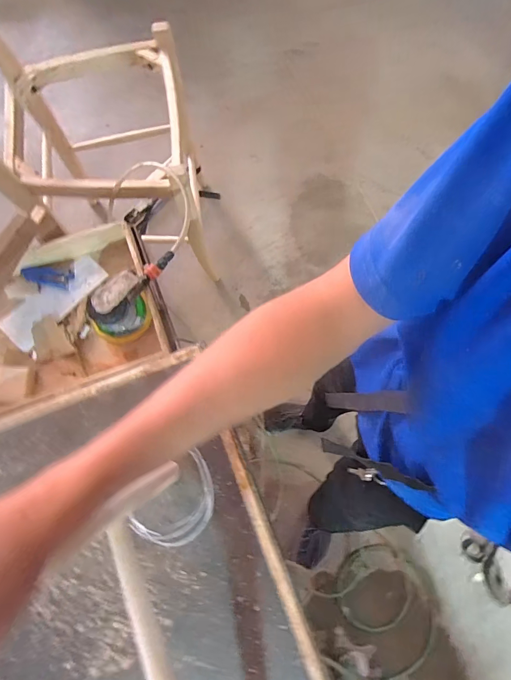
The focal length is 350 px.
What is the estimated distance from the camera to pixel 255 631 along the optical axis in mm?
525

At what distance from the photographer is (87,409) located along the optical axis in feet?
1.935

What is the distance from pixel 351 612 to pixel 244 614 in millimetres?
875

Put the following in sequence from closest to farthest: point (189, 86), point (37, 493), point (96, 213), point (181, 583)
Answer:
1. point (37, 493)
2. point (181, 583)
3. point (96, 213)
4. point (189, 86)

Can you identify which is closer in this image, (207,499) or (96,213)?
(207,499)

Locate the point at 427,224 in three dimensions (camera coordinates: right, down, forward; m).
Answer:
(0.096, -0.065, 0.196)

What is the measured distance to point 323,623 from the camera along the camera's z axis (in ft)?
3.943

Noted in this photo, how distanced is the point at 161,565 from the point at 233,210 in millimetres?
1356

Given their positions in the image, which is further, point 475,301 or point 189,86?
point 189,86

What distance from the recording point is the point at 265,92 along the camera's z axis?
1830 mm

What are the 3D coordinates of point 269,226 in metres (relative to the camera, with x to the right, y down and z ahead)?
(0.059, -0.495, 1.533)

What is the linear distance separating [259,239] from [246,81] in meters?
0.926

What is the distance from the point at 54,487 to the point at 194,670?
522 mm

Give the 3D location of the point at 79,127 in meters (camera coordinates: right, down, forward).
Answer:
(-0.794, -0.962, 1.591)

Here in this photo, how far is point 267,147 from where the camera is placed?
1.624 m

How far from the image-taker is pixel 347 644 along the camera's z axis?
120.2 centimetres

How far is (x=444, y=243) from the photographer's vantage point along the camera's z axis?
196mm

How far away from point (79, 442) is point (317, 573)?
100.8 cm

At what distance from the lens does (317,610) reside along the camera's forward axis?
1.150 metres

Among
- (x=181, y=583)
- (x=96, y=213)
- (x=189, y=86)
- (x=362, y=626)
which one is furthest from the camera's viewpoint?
(x=189, y=86)

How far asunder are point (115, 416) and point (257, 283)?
94.6 centimetres

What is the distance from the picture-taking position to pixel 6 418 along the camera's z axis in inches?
23.25

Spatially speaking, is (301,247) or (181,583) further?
(301,247)
